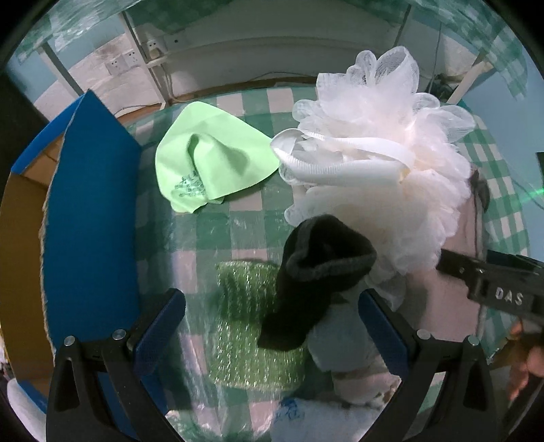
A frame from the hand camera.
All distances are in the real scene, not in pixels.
Kindly provide the distance between point (191, 75) and point (125, 208).
About 735 mm apart.
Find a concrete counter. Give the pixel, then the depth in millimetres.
I can't answer that: there isn't a concrete counter in the photo.
How far is point (349, 303) to point (192, 353)?
Roughly 133 mm.
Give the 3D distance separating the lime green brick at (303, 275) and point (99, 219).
I can't see the lime green brick here.
